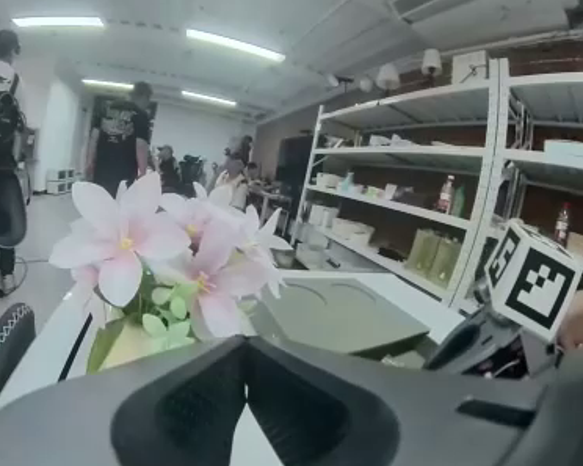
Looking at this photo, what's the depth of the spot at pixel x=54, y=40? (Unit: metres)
1.84 m.
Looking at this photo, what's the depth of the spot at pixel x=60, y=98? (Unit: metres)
2.72 m.
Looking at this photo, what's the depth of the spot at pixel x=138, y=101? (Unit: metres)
1.42 m.
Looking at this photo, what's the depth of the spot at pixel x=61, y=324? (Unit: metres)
0.19 m.
